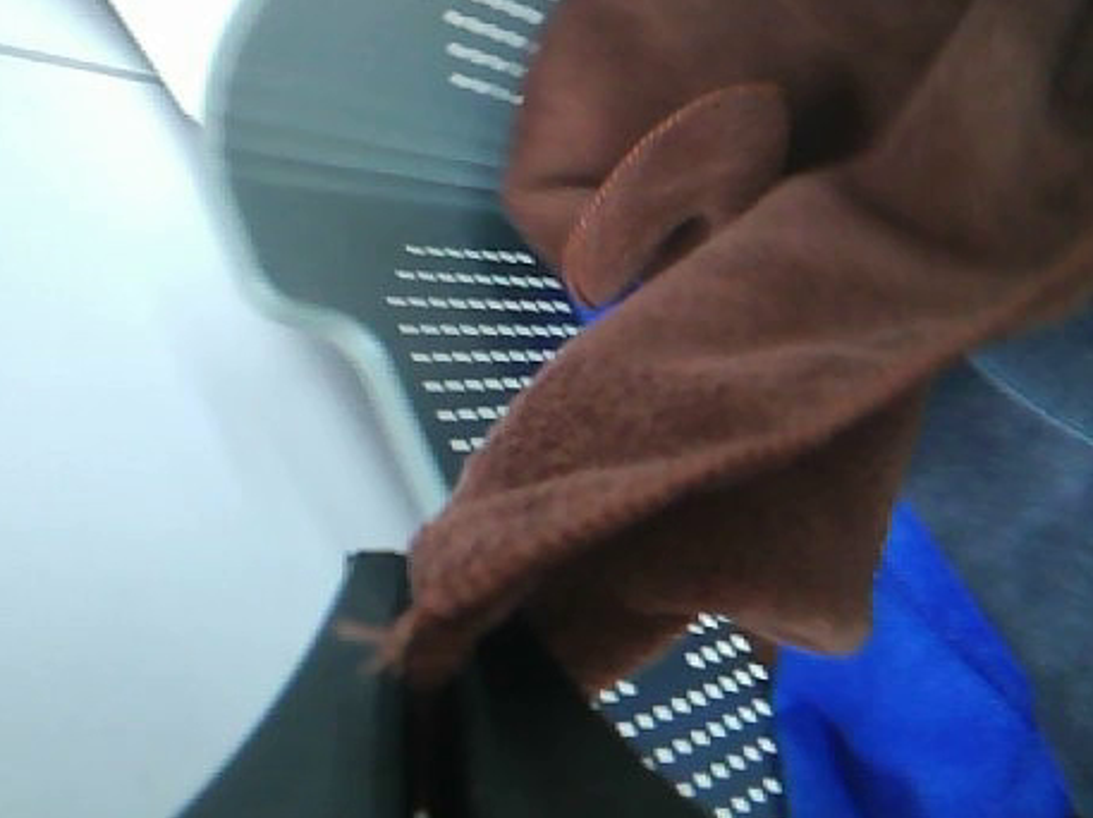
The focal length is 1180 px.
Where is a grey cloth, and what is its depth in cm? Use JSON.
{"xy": [1060, 477], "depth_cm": 32.9}
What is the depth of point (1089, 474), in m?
0.325
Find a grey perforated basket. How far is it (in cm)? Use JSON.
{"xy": [345, 113], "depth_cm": 39.1}
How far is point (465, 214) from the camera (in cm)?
44.0
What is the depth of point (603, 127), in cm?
39.7
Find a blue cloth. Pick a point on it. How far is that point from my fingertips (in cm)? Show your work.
Where the fingertips would meet: at (408, 636), depth: about 12.1 cm
Blue cloth: at (917, 740), depth: about 35.2 cm
Forward = object depth - fingertip depth = 35.2 - 12.1 = 23.1 cm
Right of the fingertips: about 15.0 cm
Down from the fingertips: about 9.1 cm
Straight-line distance = sqrt(forward^2 + right^2 + down^2) = sqrt(23.1^2 + 15.0^2 + 9.1^2) = 29.0 cm
